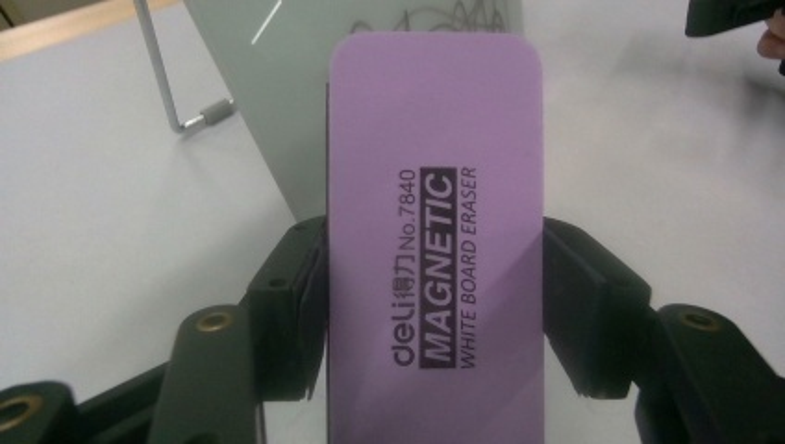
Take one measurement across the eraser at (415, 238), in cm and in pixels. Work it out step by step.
Physical size ≈ 4.2 cm
Opposite edges: (330, 238), (541, 238)
Size in pixels = 541 − 330 = 211 px
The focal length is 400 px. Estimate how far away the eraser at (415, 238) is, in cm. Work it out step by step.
Depth = focal length × physical size / size in pixels = 400 × 4.2 / 211 = 8.0 cm
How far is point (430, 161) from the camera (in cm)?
8.0
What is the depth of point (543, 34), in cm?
35.9
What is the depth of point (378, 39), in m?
0.081
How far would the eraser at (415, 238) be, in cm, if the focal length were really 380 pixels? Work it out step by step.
Depth = focal length × physical size / size in pixels = 380 × 4.2 / 211 = 7.6 cm
